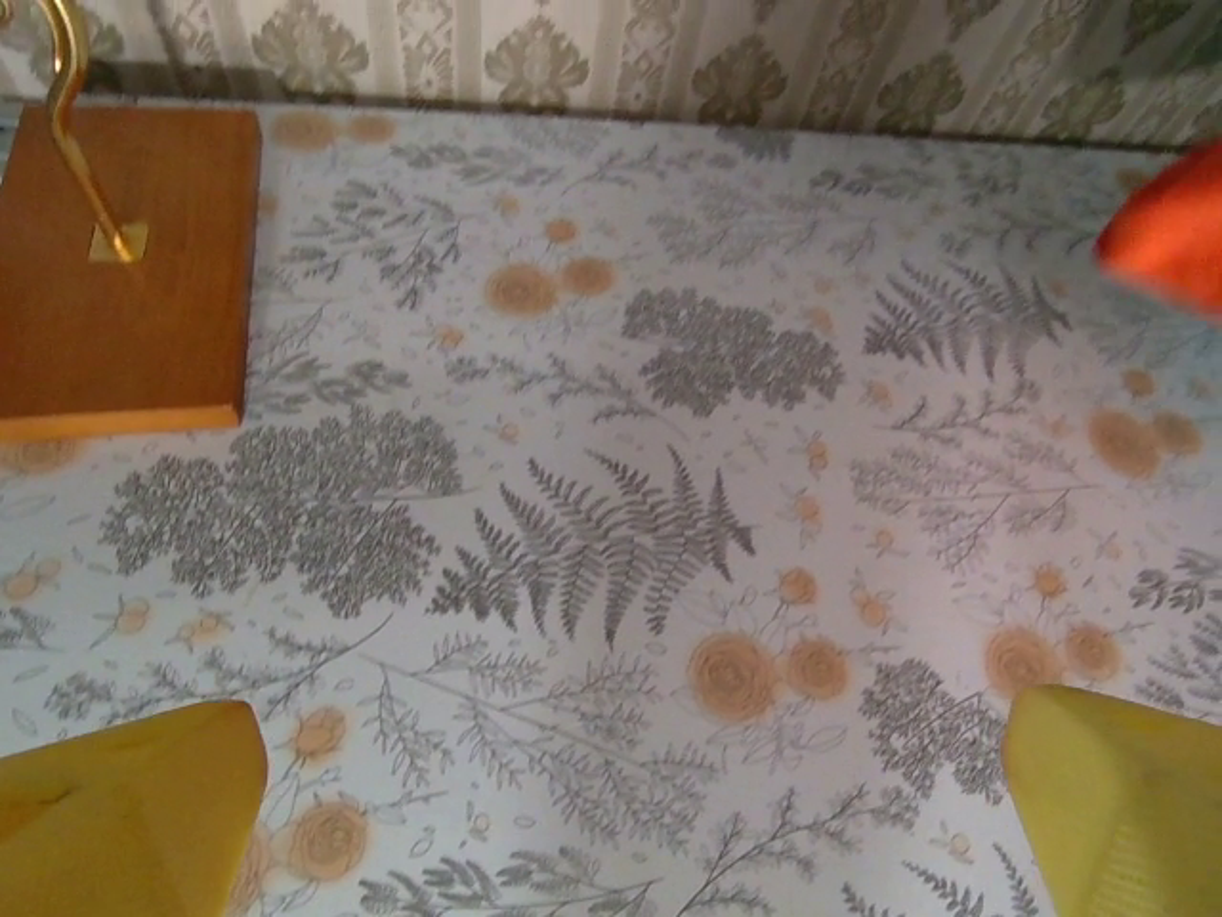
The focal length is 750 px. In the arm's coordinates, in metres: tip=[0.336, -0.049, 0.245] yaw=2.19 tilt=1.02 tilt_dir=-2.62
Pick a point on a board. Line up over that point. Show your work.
Board: at (115, 268)
Going straight down, the gripper lands at: (532, 862)
Error right in the picture ≈ -0.227 m
Error up in the picture ≈ 0.260 m
Picture right, in the arm's axes = (cos(yaw), sin(yaw)) = (cos(2.19), sin(2.19)) = (-0.580, 0.814)
Picture up, in the arm's axes = (-sin(yaw), cos(yaw)) = (-0.814, -0.580)
Move = error right · picture right + error up · picture up = -0.227 · (-0.580, 0.814) + 0.260 · (-0.814, -0.580) = (-0.080, -0.336) m
Goal = tip + move = (0.336, -0.049) + (-0.080, -0.336) = (0.256, -0.385) m
Distance to move = √((-0.080)² + (-0.336)²) = 0.345 m
Lined up to begin with (within 0.02 m)? 0.345 ≥ 0.02, so no
